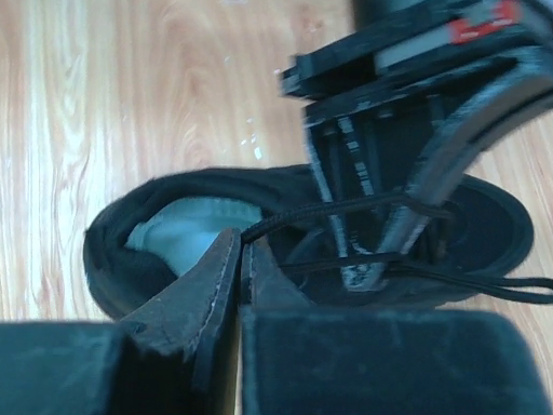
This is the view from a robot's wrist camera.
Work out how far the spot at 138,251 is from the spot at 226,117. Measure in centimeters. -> 16.5 cm
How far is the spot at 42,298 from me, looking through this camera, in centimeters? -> 29.4 cm
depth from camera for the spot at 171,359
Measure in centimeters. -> 4.5 cm
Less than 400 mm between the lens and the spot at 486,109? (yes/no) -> yes
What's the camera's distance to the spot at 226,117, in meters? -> 0.345 m
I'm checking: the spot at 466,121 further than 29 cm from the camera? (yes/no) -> no
